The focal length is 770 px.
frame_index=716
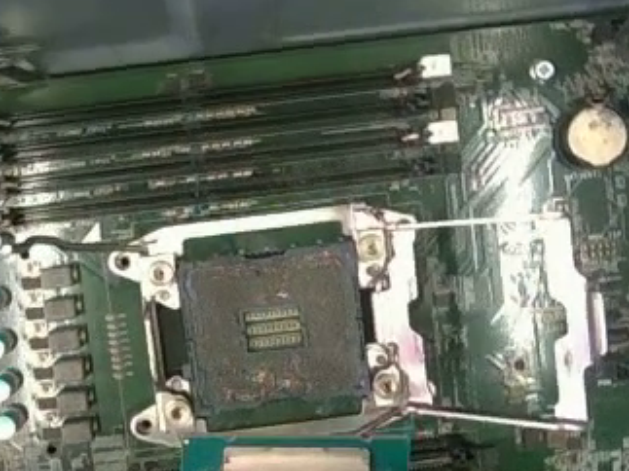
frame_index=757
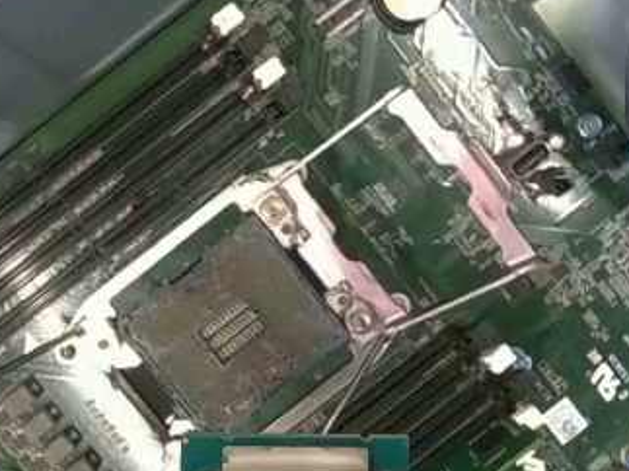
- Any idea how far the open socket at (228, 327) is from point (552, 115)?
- 0.129m
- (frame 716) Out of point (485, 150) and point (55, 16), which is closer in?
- point (55, 16)
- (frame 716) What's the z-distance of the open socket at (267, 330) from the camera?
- 0.258m
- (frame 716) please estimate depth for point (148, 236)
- 0.254m
